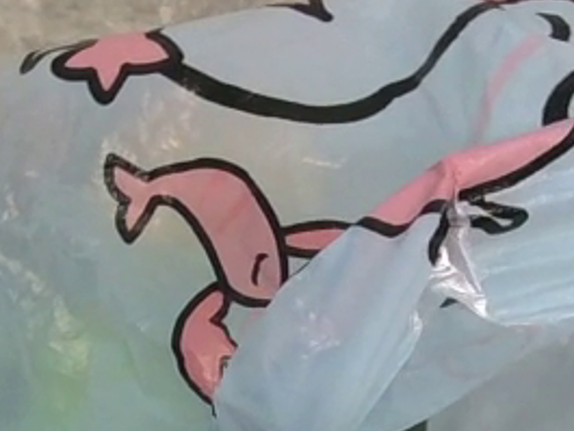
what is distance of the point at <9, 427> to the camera 23.9 cm
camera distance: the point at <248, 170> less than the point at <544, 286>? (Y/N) N
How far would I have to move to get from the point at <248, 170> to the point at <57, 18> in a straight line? 16.6 cm
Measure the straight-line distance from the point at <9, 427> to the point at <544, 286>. 17.4 cm
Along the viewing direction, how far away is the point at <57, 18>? 33.2 cm
